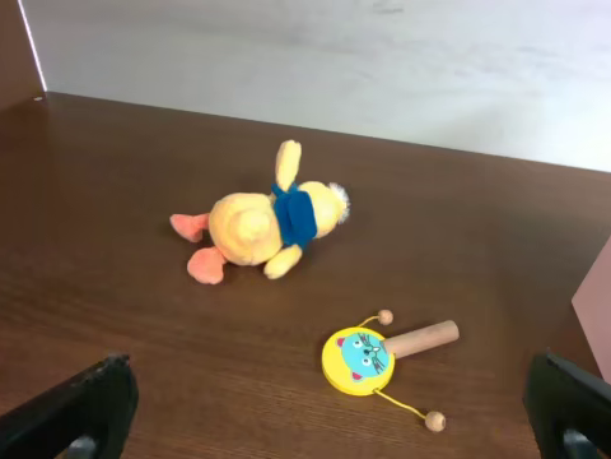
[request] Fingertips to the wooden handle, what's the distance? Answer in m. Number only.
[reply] 0.214
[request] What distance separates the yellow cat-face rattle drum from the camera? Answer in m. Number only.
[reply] 0.282
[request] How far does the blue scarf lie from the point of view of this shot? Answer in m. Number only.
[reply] 0.350
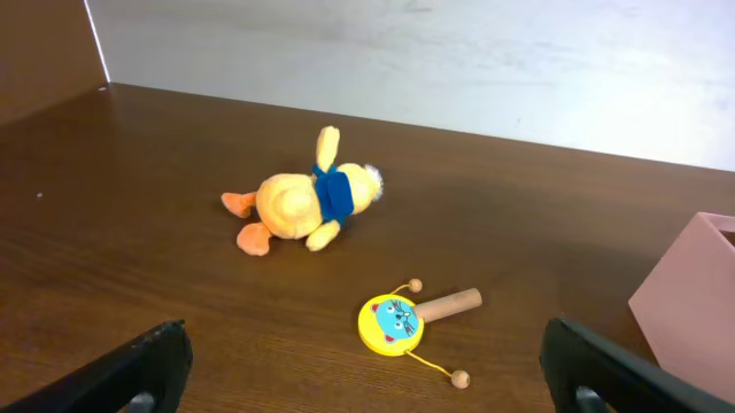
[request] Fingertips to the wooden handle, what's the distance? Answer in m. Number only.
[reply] 0.224
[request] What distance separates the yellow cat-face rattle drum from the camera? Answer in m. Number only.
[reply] 0.283
